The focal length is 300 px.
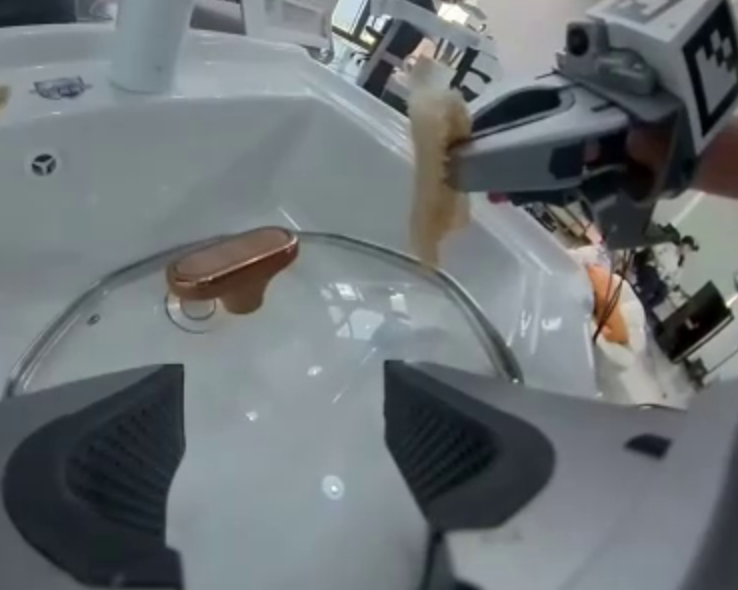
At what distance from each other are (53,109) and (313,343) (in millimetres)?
309

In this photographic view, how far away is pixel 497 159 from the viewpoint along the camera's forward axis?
143 mm

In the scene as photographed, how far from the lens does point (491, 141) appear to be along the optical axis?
14.3 centimetres

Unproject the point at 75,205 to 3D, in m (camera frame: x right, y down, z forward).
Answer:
(-0.214, -0.054, 0.147)

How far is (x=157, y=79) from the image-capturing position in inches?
5.61

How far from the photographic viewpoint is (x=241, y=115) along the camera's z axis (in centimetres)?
22.6

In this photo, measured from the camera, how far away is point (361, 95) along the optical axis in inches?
12.87

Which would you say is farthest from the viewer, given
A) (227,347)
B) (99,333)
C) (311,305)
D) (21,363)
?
(311,305)

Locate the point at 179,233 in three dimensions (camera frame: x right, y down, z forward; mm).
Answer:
(-192, -56, 262)

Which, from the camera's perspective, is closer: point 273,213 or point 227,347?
point 227,347

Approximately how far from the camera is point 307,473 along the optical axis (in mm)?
251

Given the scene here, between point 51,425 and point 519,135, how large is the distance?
20.1cm

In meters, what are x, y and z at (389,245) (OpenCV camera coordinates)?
(0.024, -0.057, 0.354)

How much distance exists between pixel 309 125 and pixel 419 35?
169.1 centimetres

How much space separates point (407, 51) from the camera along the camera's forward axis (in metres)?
1.432

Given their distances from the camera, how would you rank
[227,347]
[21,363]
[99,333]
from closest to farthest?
[21,363], [99,333], [227,347]

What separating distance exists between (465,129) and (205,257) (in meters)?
0.151

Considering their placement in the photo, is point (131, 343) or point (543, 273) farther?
point (543, 273)

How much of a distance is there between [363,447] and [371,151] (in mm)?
302

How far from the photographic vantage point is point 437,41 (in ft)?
4.191

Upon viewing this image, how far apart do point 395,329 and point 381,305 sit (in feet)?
0.109

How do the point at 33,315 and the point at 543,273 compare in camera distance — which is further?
the point at 543,273

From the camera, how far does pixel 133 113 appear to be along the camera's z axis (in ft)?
0.462
